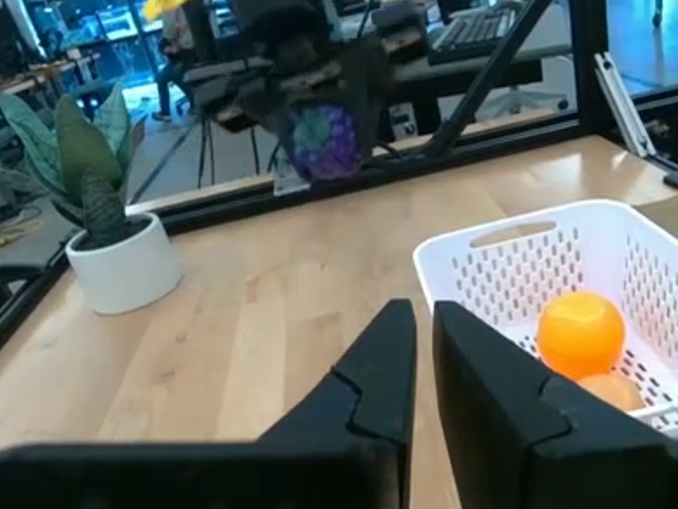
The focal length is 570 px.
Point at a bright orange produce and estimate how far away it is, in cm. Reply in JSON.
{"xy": [583, 319], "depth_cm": 34.4}
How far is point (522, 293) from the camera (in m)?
0.410
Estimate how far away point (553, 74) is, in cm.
95.8
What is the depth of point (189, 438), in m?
0.390
